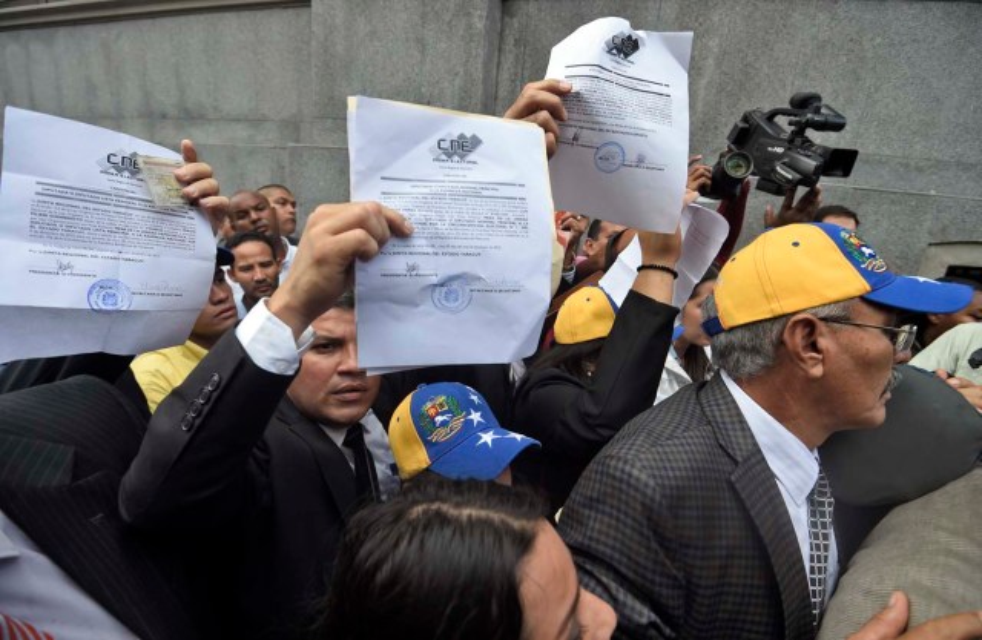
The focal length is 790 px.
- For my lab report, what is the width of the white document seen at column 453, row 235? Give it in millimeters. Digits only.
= 193
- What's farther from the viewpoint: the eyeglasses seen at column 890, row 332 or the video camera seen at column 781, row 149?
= video camera
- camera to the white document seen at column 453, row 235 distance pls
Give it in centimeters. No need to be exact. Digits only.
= 77
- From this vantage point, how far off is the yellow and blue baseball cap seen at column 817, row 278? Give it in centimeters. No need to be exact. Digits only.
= 97
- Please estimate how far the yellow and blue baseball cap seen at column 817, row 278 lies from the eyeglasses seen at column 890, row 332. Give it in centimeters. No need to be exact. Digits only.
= 12
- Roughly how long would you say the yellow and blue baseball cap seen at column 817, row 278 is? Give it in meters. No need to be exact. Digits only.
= 0.31
